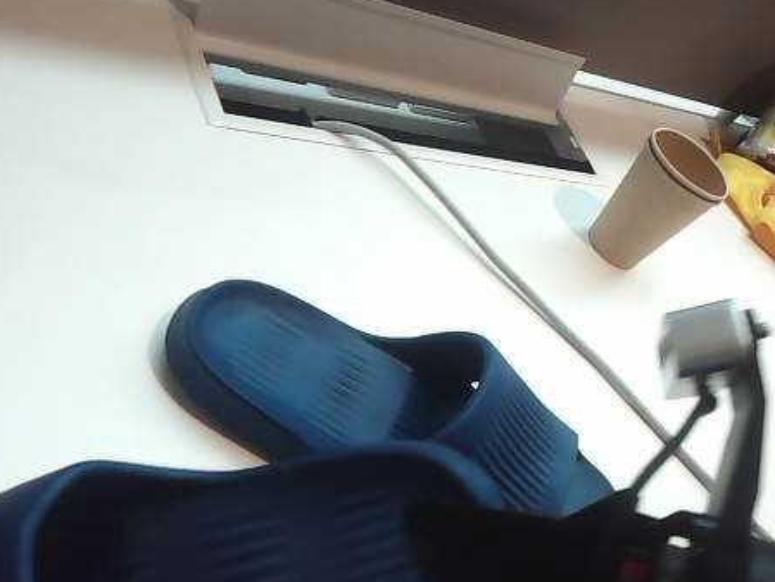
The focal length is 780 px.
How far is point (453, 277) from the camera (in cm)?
56.8
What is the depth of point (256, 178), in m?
0.525
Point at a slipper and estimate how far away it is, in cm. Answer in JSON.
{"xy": [282, 373], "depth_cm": 41.7}
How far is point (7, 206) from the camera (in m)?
0.419
